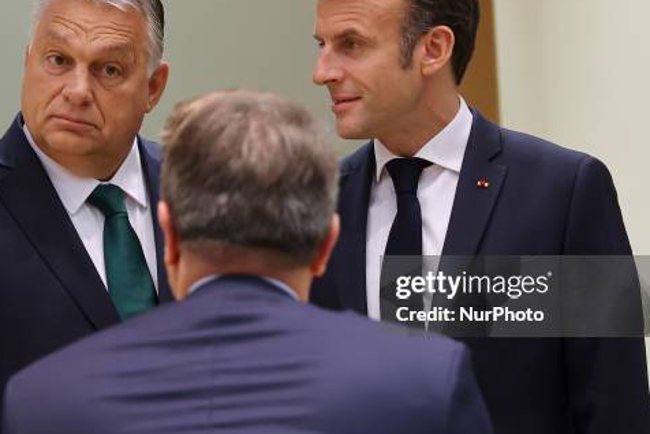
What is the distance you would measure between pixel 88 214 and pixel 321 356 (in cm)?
210

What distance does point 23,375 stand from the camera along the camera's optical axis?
3118 mm

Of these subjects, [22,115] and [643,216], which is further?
[643,216]

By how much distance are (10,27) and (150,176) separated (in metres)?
3.01

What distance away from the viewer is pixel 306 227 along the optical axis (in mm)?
3100

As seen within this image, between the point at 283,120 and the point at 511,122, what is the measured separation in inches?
231

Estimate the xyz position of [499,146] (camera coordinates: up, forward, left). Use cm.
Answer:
(14, 520, -34)

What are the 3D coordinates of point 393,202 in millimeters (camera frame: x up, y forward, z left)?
(28, 5200, -134)

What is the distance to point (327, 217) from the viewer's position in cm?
316

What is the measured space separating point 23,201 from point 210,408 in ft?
6.71

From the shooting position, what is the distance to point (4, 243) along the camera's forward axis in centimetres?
478

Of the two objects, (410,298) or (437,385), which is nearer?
(437,385)

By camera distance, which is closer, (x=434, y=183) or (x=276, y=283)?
(x=276, y=283)

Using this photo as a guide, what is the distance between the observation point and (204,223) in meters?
3.07

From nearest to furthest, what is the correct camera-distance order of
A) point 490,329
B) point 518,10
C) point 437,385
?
point 437,385 → point 490,329 → point 518,10

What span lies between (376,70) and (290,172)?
2189mm

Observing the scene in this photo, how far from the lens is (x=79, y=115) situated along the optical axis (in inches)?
193

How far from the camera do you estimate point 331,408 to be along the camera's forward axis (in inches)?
113

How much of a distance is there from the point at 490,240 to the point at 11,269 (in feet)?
2.97

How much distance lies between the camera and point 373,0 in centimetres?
526

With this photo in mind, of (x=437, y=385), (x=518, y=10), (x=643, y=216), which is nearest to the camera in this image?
(x=437, y=385)

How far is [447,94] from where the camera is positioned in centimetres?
534

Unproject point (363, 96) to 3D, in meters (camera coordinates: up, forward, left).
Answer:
(0.24, 5.22, -0.08)
